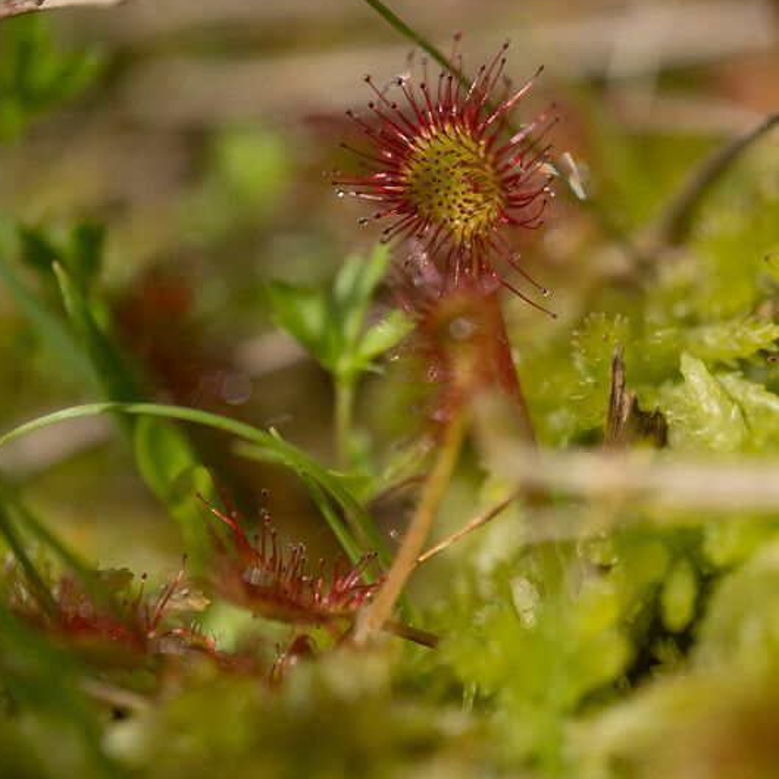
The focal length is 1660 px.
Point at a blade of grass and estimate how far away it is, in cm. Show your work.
Location: (231, 428)
Edges: (16, 428), (381, 537)
Apparent size = √((381 − 16)² + (537 − 428)²) = 381 px
Physical size ≈ 2.5 cm
Distance = focal length × physical size / apparent size = 1660 × 2.5 / 381 = 10.9 cm
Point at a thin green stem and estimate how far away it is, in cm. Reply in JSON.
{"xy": [344, 419], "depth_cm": 13.3}
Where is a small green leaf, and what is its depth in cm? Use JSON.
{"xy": [707, 412], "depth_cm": 11.1}
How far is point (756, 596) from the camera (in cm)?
9.4
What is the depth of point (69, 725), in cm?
9.1
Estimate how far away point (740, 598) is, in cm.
9.5
